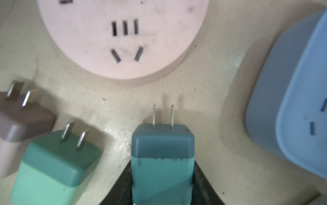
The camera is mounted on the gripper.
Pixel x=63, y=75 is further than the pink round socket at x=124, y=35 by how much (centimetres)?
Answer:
3.0 cm.
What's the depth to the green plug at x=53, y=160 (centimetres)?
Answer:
7.4 cm.
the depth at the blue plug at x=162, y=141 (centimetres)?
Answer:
7.2 cm.
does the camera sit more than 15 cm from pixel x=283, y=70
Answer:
No.
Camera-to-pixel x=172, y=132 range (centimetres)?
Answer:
7.6 cm.
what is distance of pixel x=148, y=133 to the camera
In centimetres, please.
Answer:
7.5 cm.
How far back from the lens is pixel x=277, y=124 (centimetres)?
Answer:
6.8 cm.
